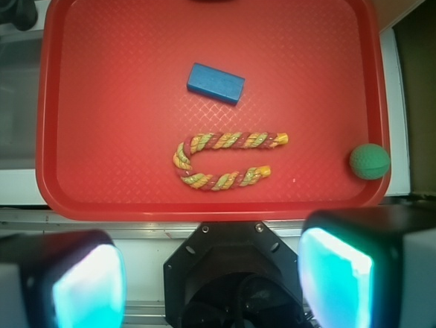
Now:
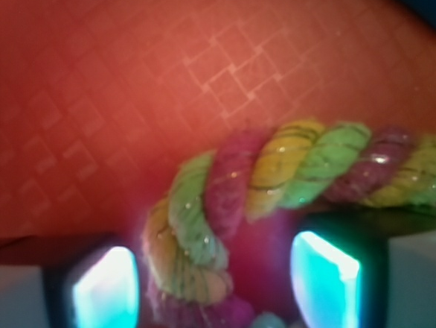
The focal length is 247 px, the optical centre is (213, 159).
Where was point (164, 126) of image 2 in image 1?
[173, 139]
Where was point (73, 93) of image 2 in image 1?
[151, 135]
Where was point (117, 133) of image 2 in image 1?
[163, 142]
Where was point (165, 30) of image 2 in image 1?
[169, 119]
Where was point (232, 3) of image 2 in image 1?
[183, 111]
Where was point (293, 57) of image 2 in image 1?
[198, 120]
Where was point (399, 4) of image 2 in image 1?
[221, 102]
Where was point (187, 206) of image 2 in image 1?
[180, 152]
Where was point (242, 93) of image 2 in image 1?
[188, 129]
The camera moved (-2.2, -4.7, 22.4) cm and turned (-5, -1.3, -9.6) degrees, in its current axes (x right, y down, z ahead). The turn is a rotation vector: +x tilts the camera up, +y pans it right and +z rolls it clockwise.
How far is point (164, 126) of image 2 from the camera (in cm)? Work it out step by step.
Match in image 1: (173, 139)
Lens distortion: small
With the camera's turn undone = (173, 139) rotated by (5, 1.3, 9.6) degrees = (184, 111)
Shift in x = 184 - 164 = 20 px
Pixels from centre = 184 - 213 = -29 px
Depth = (focal length · move right - pixels from centre · move ahead) / shift = (247 · (-2.2) - (-29) · 22.4) / 20 = (-543.4 - (-649.6)) / 20 = 106.2 / 20 = 5.3 cm
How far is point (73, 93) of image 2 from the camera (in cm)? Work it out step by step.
Match in image 1: (151, 135)
Lens distortion: too large to triangulate
Depth by eye ≈ 6.2 cm
